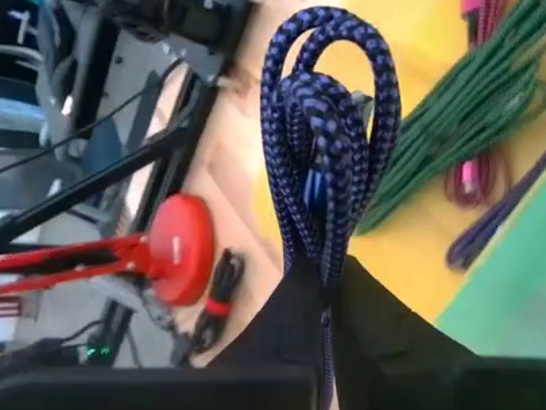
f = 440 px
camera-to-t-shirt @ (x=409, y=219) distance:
not visible
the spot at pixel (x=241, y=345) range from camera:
2.5in
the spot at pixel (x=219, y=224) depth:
20.7in
